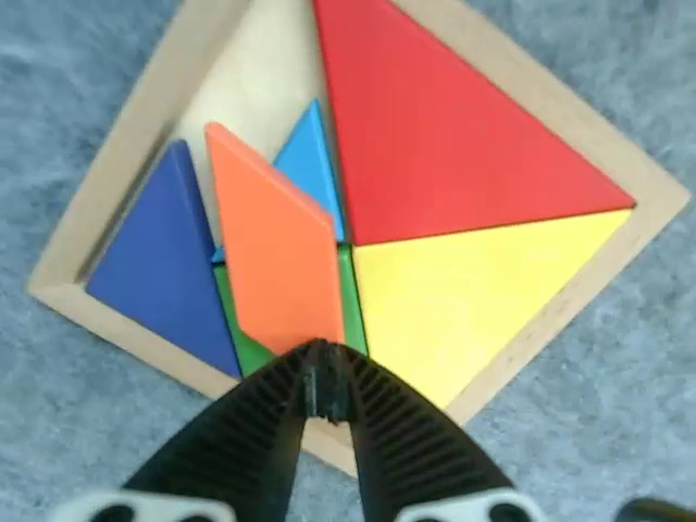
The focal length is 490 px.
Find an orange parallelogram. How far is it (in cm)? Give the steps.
Pixel: (277, 250)
Endpoints: (223, 242), (332, 224)
Span in pixels = sqrt((332 - 223)^2 + (242 - 224)^2) = 110 px
True span ≈ 2.7 cm
Distance from the camera = focal length * true span / span in pixels = 490 * 2.7 / 110 = 12.0 cm
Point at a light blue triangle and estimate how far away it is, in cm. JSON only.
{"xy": [313, 152], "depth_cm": 11.4}
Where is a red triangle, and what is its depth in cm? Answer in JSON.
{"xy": [435, 131], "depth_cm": 11.2}
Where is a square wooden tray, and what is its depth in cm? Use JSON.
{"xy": [117, 145], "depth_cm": 11.6}
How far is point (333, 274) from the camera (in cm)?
12.1
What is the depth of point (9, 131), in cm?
12.3
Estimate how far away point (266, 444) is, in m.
0.09
